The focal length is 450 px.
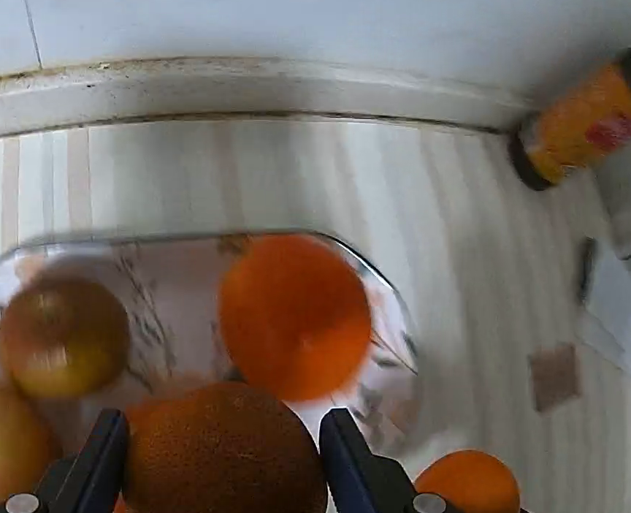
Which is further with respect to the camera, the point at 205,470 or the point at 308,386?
the point at 308,386

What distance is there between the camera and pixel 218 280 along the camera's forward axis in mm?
244

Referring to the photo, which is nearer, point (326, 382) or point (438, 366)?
point (326, 382)

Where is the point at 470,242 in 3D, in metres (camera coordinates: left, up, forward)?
(-0.124, 0.012, 0.341)

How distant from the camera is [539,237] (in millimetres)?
380

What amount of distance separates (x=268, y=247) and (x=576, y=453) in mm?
356

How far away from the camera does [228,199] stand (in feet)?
0.90

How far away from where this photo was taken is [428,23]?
25.4 centimetres

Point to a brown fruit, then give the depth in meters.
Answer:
[223,479], 0.087 meters

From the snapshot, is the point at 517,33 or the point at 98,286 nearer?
the point at 98,286

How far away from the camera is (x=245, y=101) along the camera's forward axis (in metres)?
0.28

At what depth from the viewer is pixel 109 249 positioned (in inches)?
8.38

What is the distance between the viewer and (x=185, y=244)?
0.23m

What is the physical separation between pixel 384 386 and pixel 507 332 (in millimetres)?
137

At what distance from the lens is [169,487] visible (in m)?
0.08

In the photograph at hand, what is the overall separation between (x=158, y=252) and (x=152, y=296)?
1.00 inches

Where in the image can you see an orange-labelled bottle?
[591,118]

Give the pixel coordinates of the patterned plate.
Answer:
[394,315]

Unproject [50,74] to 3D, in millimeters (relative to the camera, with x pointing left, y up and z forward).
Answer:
(145, 110, 209)

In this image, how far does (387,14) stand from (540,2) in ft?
0.36
